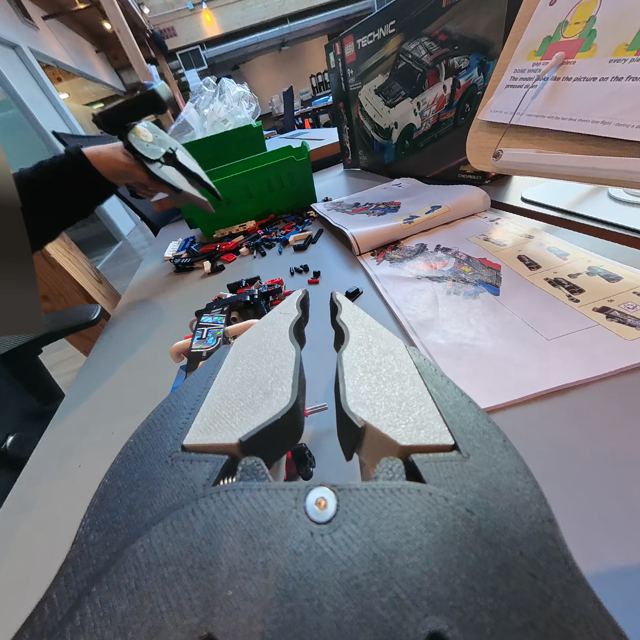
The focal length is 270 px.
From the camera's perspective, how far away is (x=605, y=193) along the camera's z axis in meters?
0.324

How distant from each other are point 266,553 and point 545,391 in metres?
0.197

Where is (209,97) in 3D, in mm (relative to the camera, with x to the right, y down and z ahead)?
(-306, -615, 743)

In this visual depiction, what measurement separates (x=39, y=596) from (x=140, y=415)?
115mm

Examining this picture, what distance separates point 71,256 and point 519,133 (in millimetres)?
1235

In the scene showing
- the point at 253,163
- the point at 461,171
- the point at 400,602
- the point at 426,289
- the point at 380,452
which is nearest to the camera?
the point at 400,602

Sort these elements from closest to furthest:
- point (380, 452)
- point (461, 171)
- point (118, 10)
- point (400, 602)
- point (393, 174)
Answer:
point (400, 602) → point (380, 452) → point (461, 171) → point (393, 174) → point (118, 10)

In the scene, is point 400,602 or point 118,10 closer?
point 400,602

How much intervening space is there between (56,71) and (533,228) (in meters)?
7.254

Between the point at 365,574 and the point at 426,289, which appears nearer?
the point at 365,574

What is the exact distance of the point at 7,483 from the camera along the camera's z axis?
27.3cm

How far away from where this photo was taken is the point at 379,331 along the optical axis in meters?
0.104

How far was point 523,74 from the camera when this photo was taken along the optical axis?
298 millimetres

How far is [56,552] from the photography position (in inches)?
6.76

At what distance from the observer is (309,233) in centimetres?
45.3

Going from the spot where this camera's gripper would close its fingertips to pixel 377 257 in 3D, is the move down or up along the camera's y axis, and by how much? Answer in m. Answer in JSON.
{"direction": "up", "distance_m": 0.066}

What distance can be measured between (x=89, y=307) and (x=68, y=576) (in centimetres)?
61.2

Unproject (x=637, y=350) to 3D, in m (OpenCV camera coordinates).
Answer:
(0.206, 0.020, 0.174)

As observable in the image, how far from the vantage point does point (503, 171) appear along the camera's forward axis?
0.319 meters

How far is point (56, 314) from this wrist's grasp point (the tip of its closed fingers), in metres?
0.608

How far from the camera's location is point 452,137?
17.97 inches

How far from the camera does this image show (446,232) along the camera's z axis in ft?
1.131

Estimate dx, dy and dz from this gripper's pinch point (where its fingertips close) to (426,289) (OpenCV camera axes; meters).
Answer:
(0.109, -0.017, 0.120)

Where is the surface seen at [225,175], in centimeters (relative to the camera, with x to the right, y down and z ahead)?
(-24.6, -37.9, 70.2)

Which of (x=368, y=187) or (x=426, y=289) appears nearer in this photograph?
(x=426, y=289)

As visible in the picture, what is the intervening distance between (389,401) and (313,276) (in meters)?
0.291

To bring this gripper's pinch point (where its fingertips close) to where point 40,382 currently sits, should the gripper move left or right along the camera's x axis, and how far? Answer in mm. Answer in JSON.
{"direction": "left", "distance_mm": 508}
